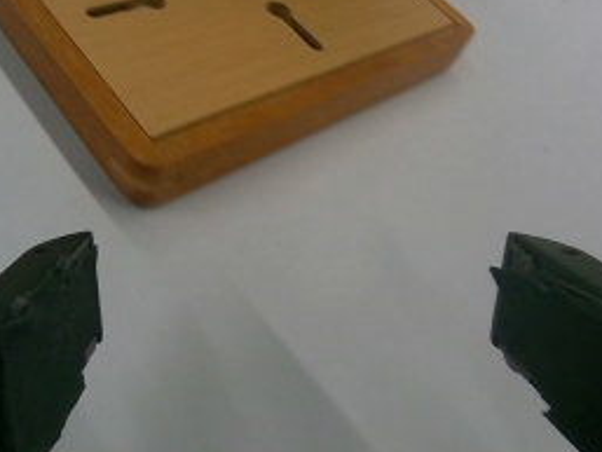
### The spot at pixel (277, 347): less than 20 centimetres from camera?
yes

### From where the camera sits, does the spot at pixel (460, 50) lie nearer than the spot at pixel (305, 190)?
no

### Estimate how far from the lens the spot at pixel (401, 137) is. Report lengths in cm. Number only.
20.5

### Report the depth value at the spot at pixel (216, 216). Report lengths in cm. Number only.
15.6

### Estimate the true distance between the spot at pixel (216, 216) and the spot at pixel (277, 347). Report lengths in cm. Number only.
4.5

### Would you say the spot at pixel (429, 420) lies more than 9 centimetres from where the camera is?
yes

